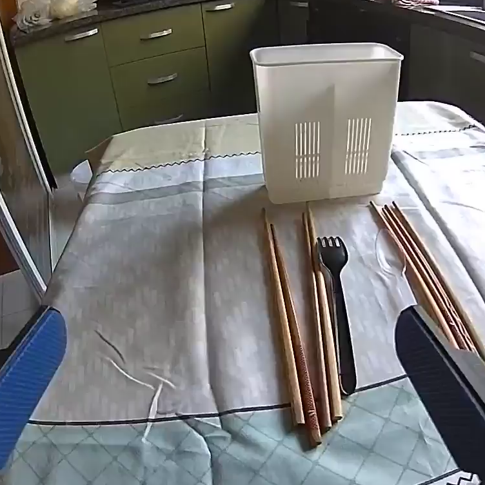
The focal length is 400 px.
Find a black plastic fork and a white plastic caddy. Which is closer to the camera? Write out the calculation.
Black plastic fork: at (335, 300), depth ≈ 30.7 cm
White plastic caddy: at (327, 122), depth ≈ 36.7 cm
Depths: 30.7 < 36.7
Answer: black plastic fork
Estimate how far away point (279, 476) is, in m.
0.198
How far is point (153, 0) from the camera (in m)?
1.598
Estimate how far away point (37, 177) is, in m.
1.591
